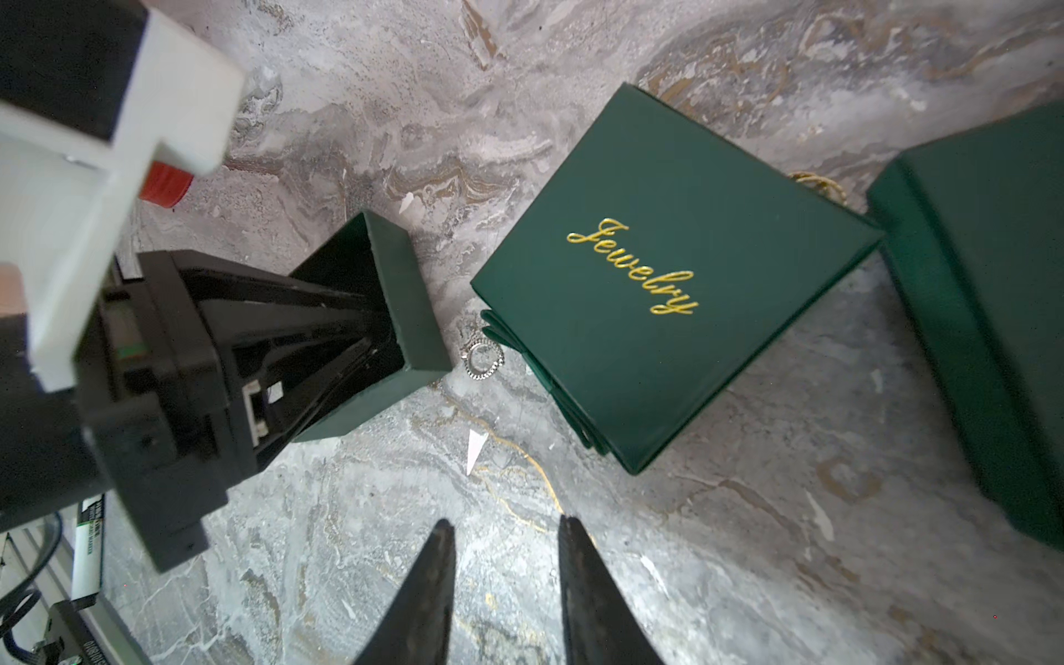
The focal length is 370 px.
Image-space vertical direction needed to move the small white scrap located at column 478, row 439 onto the box located at column 670, row 250: up or down?
up

In the wrist camera image, does the small white scrap need to be moved right or left to be at the box located at column 670, row 250?
right

If the fingers spread to 7.6 inches, is the box located at column 670, row 250 too wide for them? Reply YES or NO.
NO

